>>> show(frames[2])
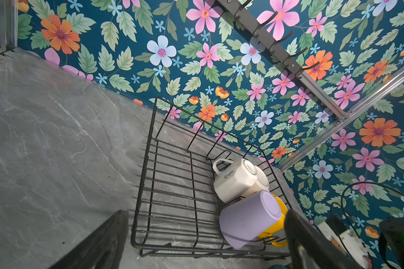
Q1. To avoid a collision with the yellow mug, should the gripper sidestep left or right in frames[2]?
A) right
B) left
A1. B

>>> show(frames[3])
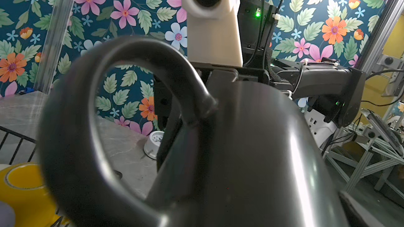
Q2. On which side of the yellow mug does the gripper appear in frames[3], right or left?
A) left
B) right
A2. B

